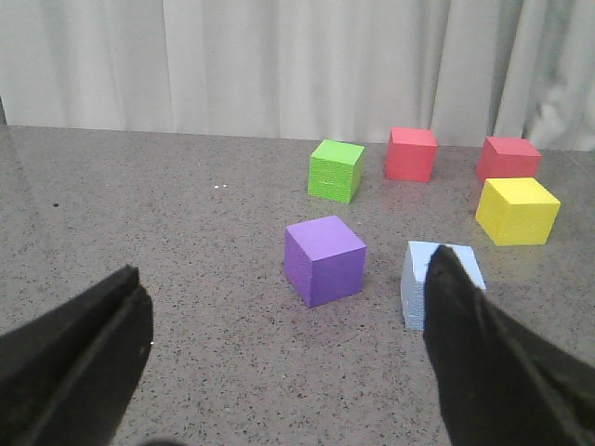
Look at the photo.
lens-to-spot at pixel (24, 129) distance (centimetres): 79.0
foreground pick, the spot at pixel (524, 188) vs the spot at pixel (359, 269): spot at pixel (359, 269)
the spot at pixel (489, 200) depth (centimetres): 55.9
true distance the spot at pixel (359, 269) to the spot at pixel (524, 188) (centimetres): 24.6
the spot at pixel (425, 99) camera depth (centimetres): 76.6
